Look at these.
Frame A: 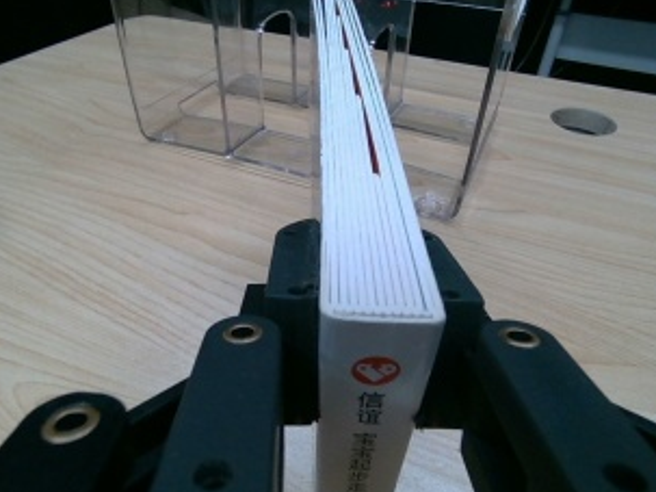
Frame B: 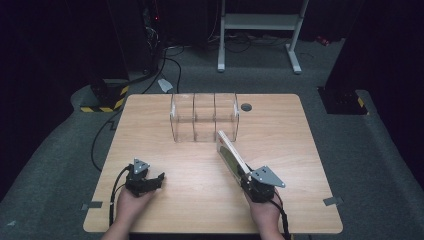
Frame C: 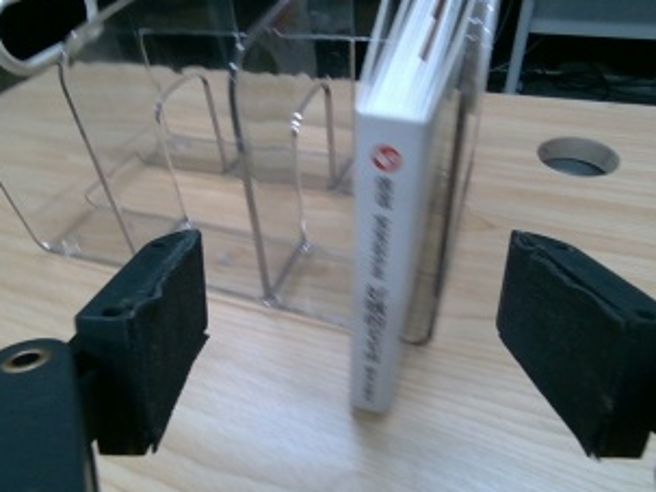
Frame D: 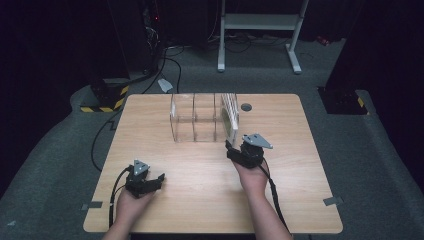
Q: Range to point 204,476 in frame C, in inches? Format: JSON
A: {"value_in": 7.1}
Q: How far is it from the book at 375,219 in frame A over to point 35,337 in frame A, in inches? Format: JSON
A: {"value_in": 7.9}
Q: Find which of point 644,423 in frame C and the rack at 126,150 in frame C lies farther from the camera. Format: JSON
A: {"value": "rack at 126,150 in frame C"}
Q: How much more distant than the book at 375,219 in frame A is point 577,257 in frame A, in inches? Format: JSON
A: {"value_in": 7.0}
